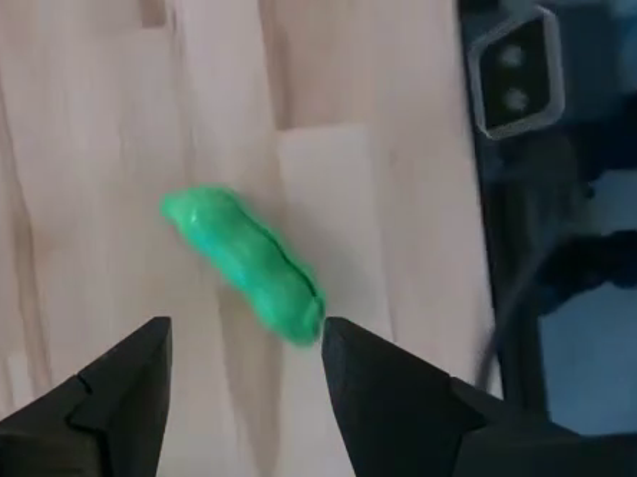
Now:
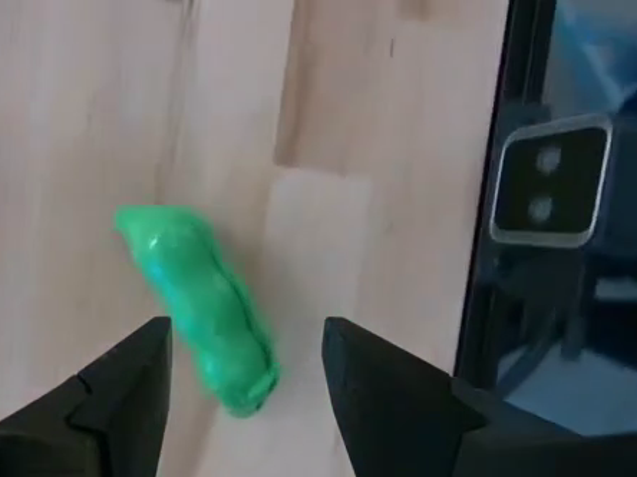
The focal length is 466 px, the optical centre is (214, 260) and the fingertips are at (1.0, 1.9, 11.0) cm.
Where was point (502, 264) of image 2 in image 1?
[505, 161]
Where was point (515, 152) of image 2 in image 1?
[484, 59]
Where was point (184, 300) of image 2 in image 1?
[231, 258]
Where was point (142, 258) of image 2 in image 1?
[188, 232]
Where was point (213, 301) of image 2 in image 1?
[255, 253]
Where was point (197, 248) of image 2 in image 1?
[231, 214]
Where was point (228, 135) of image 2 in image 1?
[233, 118]
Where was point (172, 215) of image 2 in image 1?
[204, 193]
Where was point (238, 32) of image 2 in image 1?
[219, 36]
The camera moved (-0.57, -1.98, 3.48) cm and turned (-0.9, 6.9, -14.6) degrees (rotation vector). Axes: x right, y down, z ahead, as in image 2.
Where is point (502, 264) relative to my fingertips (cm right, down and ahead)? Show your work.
In image 1: (505, 161)
Lens distortion: small
Corrected for the turn = (505, 161) rotated by (0.9, -6.9, 14.6) degrees = (448, 225)
Disparity in x = 448 - 502 = -54 px
Pixels from centre = 448 - 214 = 234 px
Depth = (focal length · move right - pixels from centre · move ahead) / disparity = (466 · (-0.57) - 234 · 3.48) / (-54) = (-265.62 - 814.32) / (-54) = -1079.94 / (-54) = 20.0 cm
Right of the camera = (x - centre x) · depth / focal length = (502 - 214) · 20.0 / 466 = 12.4 cm
Down from the camera = (y - centre y) · depth / focal length = (264 - 260) · 20.0 / 466 = 0.2 cm
From the fingertips = (right, down, depth) - fingertips = (12.4, 0.2, 20.0) - (1.0, 1.9, 11.0) = (11.4, -1.7, 9.0) cm
Between the fingers? no
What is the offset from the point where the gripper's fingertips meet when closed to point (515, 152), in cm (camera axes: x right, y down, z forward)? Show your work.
In image 1: (484, 59)
Lens distortion: small
Corrected for the turn = (484, 59) rotated by (0.9, -6.9, 14.6) degrees = (455, 127)
Disparity in x = 455 - 515 = -60 px
Pixels from centre = 455 - 214 = 241 px
Depth = (focal length · move right - pixels from centre · move ahead) / disparity = (466 · (-0.57) - 241 · 3.48) / (-60) = (-265.62 - 838.68) / (-60) = -1104.3 / (-60) = 18.4 cm
Right of the camera ≈ 12.1 cm
Down from the camera ≈ -4.3 cm
From the fingertips = (right, down, depth) - fingertips = (12.1, -4.3, 18.4) - (1.0, 1.9, 11.0) = (11.1, -6.2, 7.4) cm
Between the fingers? no
